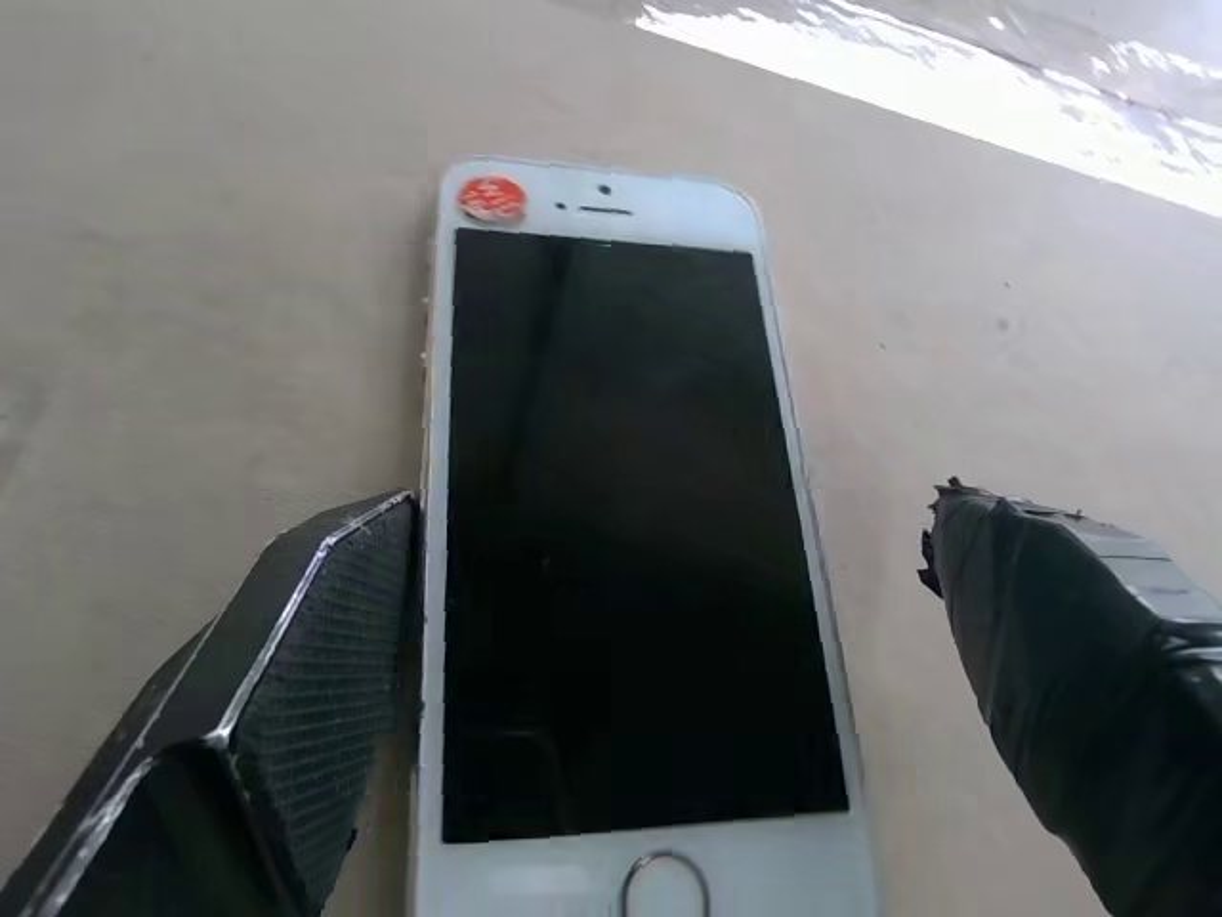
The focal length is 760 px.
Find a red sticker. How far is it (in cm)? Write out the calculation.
Position in the image: (485, 199)
Edge pixels: (459, 200), (526, 200)
Apparent size = 526 - 459 = 67 px
Real size ≈ 1.1 cm
Distance from the camera = focal length · real size / apparent size = 760 · 1.1 / 67 = 12.5 cm
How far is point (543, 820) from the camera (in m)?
0.086
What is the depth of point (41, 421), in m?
0.100
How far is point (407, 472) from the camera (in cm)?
10.7
